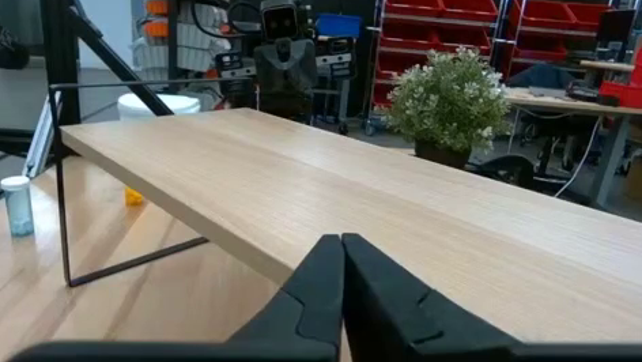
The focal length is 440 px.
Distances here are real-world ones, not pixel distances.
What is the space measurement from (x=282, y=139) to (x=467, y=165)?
16.96 inches

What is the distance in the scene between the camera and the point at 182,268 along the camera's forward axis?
0.431 m

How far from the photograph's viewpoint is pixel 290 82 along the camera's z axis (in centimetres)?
51.4

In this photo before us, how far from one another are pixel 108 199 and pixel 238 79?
23.3 centimetres

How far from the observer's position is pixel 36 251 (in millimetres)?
429

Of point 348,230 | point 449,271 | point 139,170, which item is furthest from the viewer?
point 139,170

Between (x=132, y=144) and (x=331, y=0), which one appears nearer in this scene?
(x=132, y=144)

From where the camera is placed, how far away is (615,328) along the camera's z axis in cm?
15.4

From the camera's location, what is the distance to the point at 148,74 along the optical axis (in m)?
2.613

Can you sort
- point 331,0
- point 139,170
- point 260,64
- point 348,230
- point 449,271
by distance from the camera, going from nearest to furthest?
point 449,271 → point 348,230 → point 139,170 → point 260,64 → point 331,0

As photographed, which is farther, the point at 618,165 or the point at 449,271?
the point at 618,165

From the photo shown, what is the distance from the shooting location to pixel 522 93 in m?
2.779

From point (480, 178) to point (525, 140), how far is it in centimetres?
341.9

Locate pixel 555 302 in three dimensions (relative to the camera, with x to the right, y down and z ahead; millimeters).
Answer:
(87, 45, 168)

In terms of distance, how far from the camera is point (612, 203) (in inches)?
124.61

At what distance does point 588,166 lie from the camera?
3344 millimetres

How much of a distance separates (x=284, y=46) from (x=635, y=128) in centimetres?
344.1

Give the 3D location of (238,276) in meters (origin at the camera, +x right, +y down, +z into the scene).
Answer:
(-0.082, 0.094, 0.430)

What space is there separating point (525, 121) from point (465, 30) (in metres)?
1.478

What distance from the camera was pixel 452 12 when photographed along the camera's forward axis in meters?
4.194

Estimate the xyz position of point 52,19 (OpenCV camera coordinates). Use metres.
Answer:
(-0.406, -0.243, 0.633)

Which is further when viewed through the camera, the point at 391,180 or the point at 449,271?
the point at 391,180

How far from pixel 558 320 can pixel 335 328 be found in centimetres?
12.7
